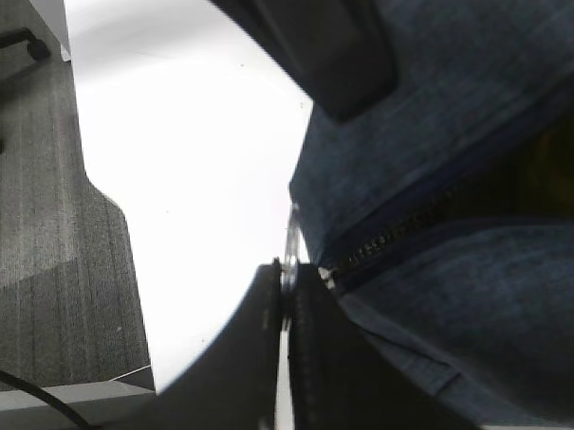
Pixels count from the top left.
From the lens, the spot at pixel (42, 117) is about 1674 millimetres away.
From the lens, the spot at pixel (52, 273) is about 1316 millimetres away.
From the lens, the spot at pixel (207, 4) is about 462 millimetres away.
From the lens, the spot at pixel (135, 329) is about 1179 millimetres away.
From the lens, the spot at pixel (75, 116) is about 1638 millimetres away.
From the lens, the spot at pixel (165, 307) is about 306 millimetres away.
